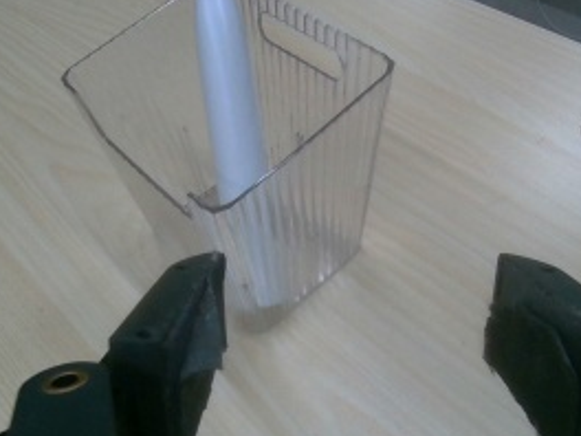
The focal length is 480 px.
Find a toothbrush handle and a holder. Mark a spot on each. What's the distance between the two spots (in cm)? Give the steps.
Toothbrush handle: pixel (227, 111), depth ≈ 21.2 cm
Holder: pixel (311, 177), depth ≈ 17.7 cm
Difference across the image ≈ 5.1 cm
Depth difference = 21.2 - 17.7 = 3.5 cm
Total distance = sqrt(difference across the image^2 + depth difference^2) = sqrt(5.1^2 + 3.5^2) = 6.2 cm
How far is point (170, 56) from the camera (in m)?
0.227
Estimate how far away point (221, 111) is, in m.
0.212
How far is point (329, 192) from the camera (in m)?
0.194
